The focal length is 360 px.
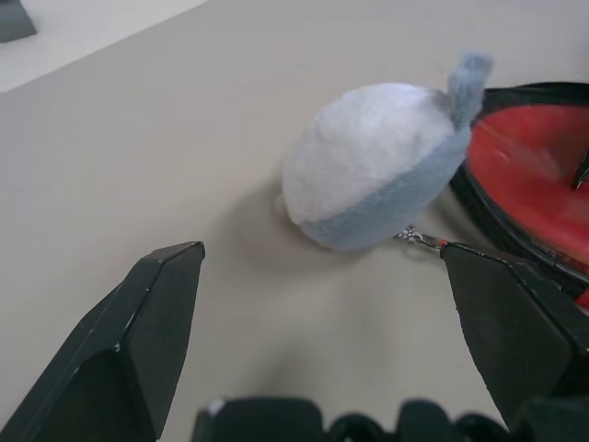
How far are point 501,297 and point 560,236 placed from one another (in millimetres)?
123

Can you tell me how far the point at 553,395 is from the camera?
0.202 feet

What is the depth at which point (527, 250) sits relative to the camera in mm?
164

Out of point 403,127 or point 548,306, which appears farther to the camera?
point 403,127

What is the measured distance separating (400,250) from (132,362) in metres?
0.139

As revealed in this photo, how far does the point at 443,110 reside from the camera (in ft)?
0.419

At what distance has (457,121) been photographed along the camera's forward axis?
126 millimetres

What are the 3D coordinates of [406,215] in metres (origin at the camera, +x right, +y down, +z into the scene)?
(0.045, -0.004, 0.144)

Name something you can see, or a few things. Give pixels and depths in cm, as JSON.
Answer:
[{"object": "pouch", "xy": [378, 167], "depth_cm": 12.8}]

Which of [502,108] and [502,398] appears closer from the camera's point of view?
[502,398]

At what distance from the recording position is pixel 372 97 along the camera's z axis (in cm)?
13.8

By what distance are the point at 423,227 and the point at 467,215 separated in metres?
0.028

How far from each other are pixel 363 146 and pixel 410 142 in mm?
16

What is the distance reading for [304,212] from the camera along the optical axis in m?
0.148

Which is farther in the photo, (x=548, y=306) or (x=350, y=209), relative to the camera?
(x=350, y=209)

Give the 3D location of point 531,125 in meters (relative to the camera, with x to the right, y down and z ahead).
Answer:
(0.147, -0.062, 0.218)

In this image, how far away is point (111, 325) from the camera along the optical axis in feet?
0.201

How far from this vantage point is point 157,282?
0.231 feet
